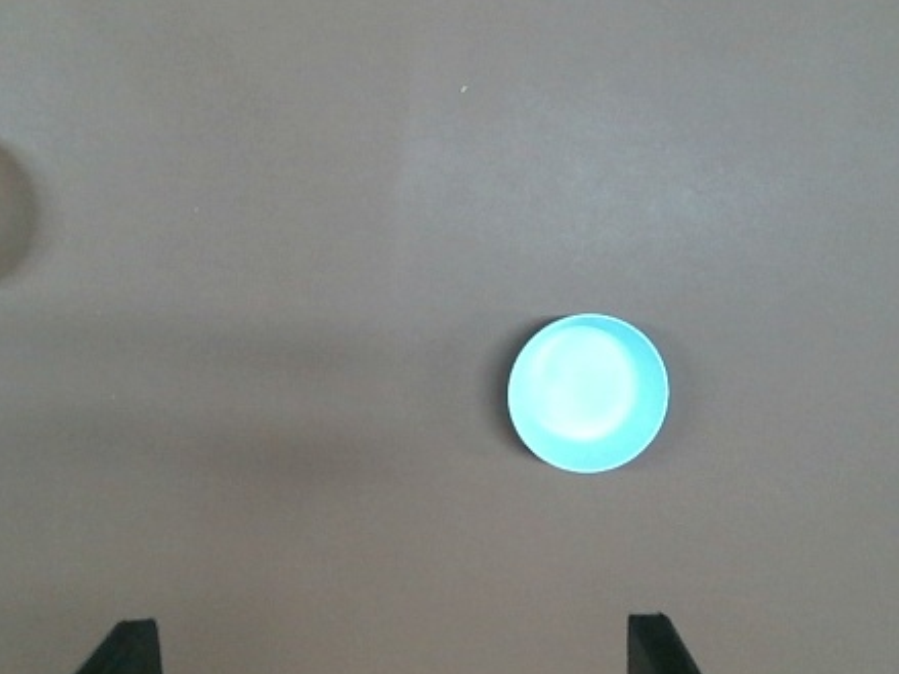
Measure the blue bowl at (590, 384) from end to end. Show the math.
True span ≈ 12.1 cm
Edge pixels: (508, 393), (668, 393)
Span in the image = 668 − 508 = 160 px
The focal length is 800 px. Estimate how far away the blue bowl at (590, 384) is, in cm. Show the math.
Depth = focal length × true span ÷ span in the image = 800 × 12.1 ÷ 160 = 60.5 cm
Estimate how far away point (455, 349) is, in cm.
62.9
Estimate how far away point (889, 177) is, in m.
0.609
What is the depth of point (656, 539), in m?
0.644
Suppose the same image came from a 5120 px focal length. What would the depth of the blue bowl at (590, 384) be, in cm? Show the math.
Depth = focal length × true span ÷ span in the image = 5120 × 12.1 ÷ 160 = 387.2 cm
